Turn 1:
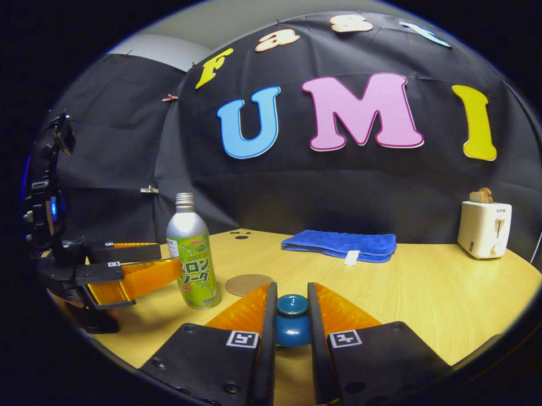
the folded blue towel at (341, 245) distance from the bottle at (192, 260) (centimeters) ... 45.4
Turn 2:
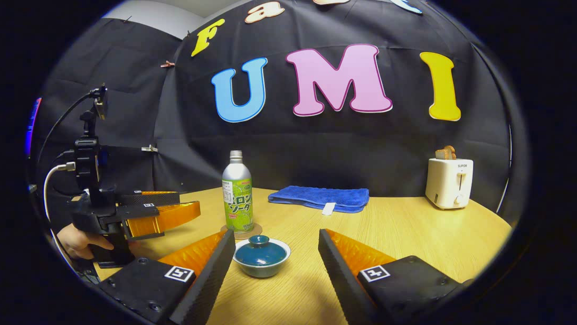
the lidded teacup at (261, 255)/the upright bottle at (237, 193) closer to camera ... lidded teacup
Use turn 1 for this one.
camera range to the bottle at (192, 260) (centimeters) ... 20.5
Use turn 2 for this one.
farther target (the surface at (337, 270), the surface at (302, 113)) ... surface at (302, 113)
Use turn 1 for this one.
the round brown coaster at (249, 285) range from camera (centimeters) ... 33.7
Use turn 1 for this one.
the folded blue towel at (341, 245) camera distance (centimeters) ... 52.0
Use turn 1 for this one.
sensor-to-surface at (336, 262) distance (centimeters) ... 44.1
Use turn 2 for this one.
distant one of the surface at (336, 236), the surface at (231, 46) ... surface at (231, 46)
